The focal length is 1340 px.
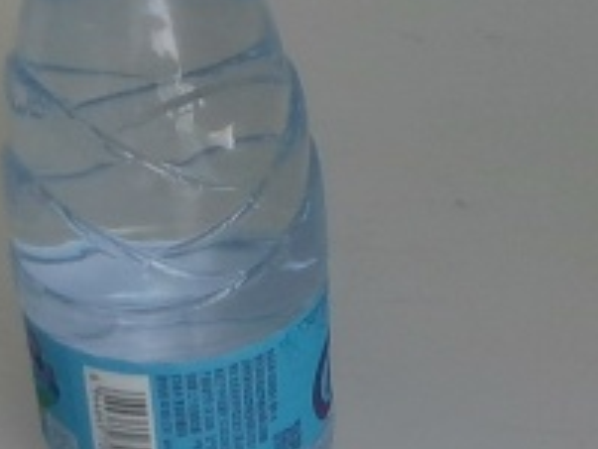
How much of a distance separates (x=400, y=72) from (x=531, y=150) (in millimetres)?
77

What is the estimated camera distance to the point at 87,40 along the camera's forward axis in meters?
0.250

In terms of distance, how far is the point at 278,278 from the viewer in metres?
0.280

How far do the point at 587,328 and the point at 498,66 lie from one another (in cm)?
17.6

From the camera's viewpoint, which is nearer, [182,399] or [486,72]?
[182,399]

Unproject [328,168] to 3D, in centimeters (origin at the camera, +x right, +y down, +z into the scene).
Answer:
(1.0, -1.9, 45.5)

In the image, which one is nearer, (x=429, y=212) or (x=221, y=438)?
(x=221, y=438)

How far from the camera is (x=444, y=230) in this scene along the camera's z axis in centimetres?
42.1

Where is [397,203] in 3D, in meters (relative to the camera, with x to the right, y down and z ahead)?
(0.032, -0.007, 0.436)

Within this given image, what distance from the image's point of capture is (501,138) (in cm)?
47.3

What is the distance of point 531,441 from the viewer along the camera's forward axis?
0.335 m

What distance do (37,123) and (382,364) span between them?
0.449 ft

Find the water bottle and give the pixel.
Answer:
(174, 179)

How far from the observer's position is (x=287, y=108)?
273 mm

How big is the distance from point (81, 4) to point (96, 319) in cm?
6.4

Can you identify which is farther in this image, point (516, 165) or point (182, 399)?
point (516, 165)

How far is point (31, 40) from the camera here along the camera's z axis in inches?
10.17

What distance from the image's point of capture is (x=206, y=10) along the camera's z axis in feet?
0.822
